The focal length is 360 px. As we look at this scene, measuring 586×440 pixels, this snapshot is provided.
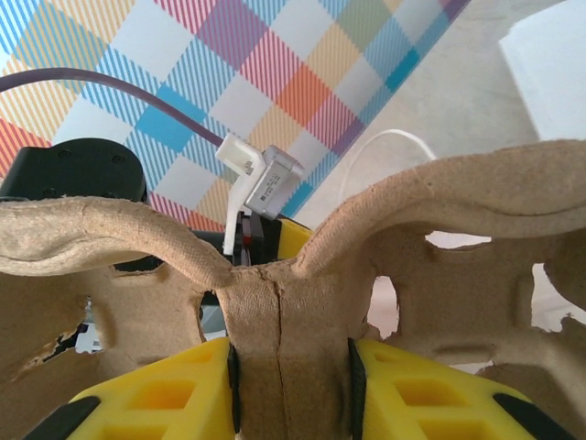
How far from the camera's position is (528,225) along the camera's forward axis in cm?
7.1

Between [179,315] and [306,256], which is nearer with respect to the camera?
[306,256]

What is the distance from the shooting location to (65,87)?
1.657ft

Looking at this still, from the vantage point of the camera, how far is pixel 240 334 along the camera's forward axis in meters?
0.080

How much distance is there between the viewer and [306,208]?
0.730 meters

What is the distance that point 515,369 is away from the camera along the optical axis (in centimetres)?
10.1

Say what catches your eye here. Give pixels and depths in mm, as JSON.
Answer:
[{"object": "brown pulp cup carrier", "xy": [458, 229], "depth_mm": 75}]

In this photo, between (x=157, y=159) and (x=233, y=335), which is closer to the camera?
(x=233, y=335)

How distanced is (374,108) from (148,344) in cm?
74.3

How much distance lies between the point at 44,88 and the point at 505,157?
1.963ft

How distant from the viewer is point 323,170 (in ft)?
2.609

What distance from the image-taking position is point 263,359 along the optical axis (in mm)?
80

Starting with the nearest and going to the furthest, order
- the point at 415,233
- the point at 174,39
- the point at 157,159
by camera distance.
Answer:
1. the point at 415,233
2. the point at 174,39
3. the point at 157,159

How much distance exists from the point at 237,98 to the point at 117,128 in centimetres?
20.3

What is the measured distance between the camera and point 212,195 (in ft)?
2.319

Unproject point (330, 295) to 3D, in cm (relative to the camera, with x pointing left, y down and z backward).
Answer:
(-0.9, 1.6, -7.8)

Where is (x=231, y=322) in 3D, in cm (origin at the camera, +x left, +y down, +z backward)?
(1.3, 2.2, -8.0)

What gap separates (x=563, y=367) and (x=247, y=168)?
187mm
